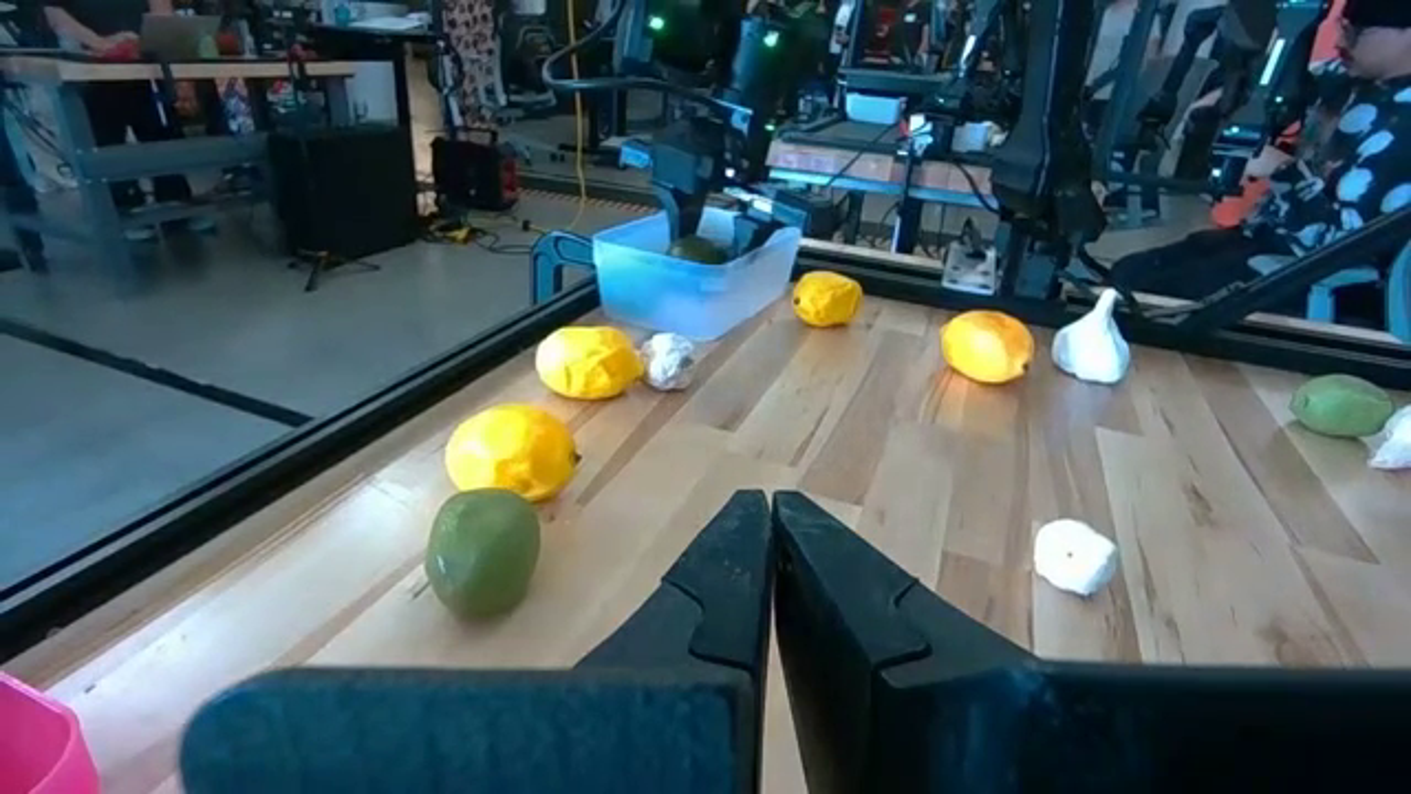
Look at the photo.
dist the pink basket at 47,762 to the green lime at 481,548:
5.3 in
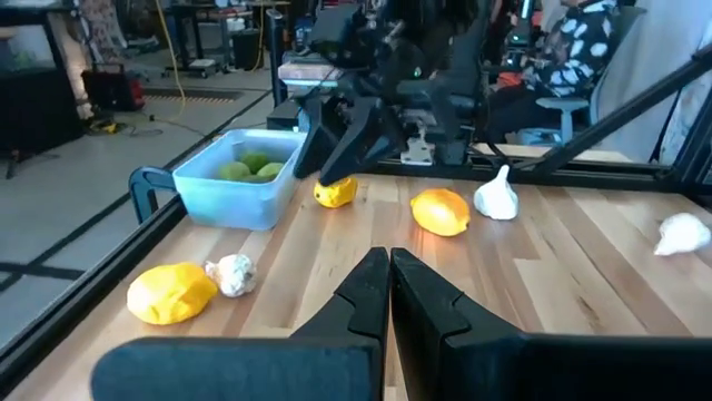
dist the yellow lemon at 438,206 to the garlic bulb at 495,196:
3.8 in
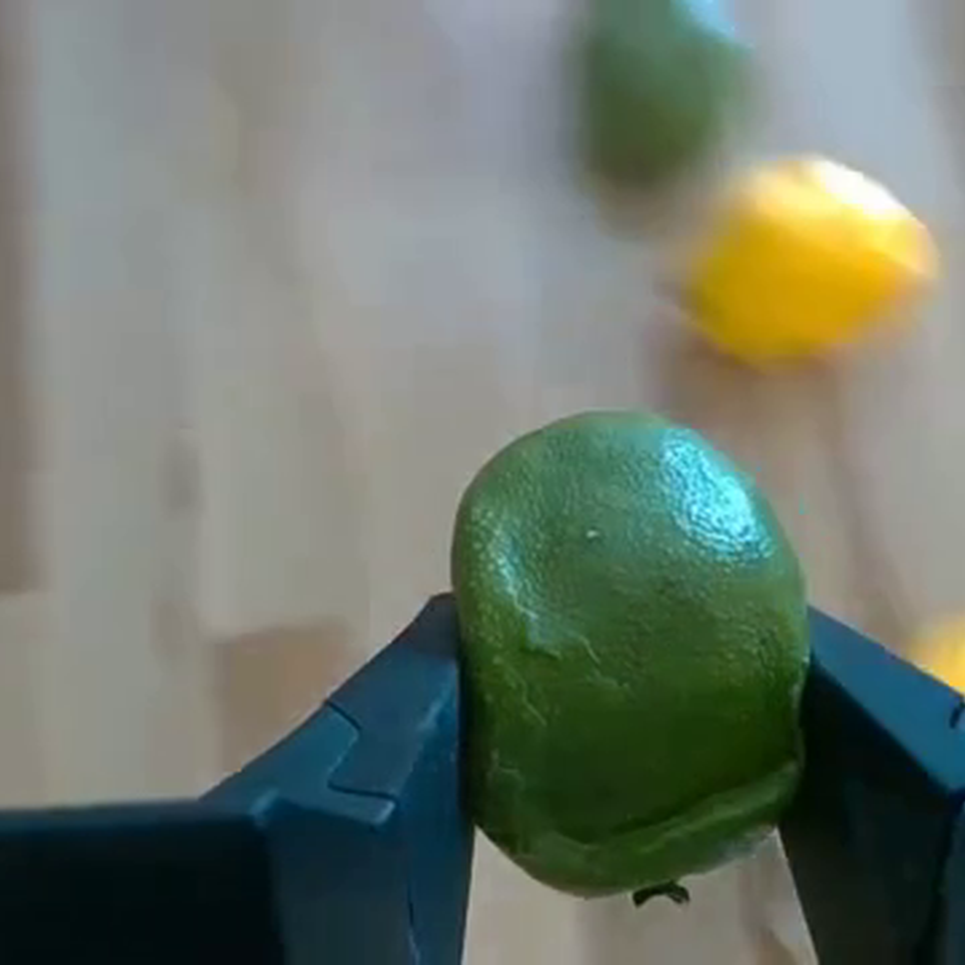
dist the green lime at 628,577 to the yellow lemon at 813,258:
6.2 in
